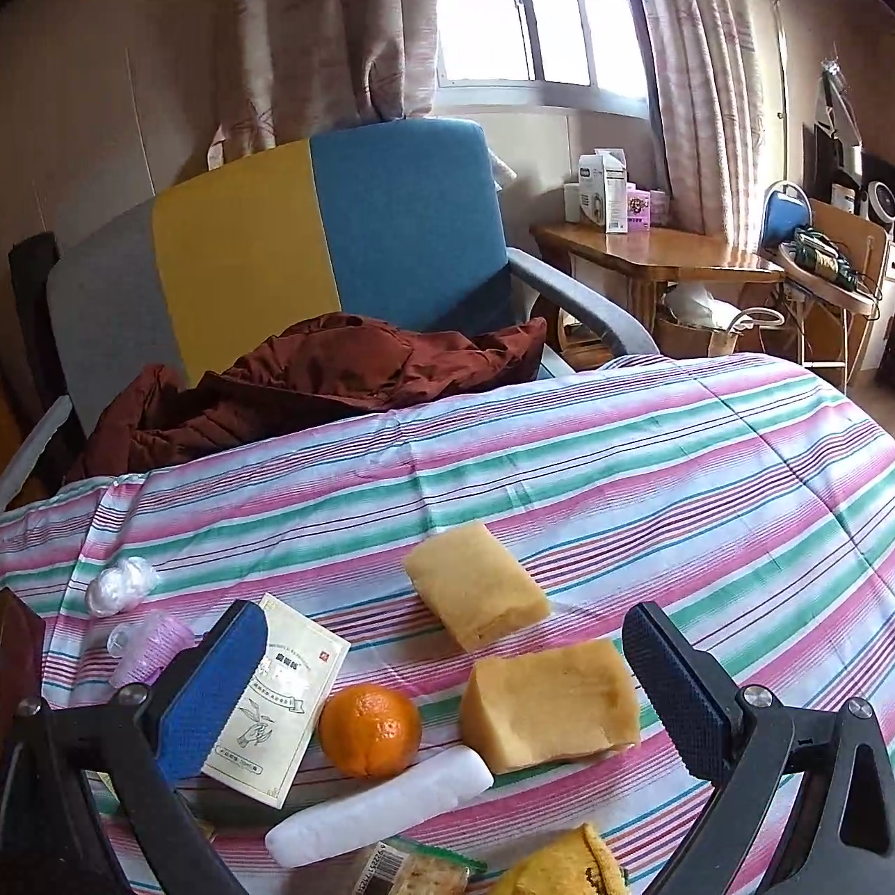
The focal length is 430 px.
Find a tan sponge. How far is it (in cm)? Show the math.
Position in the image: (463, 573)
Opposite edges: (434, 536), (513, 632)
Apparent size = sqrt((513 - 434)^2 + (632 - 536)^2) = 124 px
Physical size ≈ 7.2 cm
Depth = focal length * physical size / apparent size = 430 * 7.2 / 124 = 25.0 cm
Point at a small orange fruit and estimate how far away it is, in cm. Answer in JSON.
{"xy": [370, 727], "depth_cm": 16.2}
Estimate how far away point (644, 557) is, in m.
0.260
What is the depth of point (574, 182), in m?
1.004
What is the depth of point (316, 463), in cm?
36.7
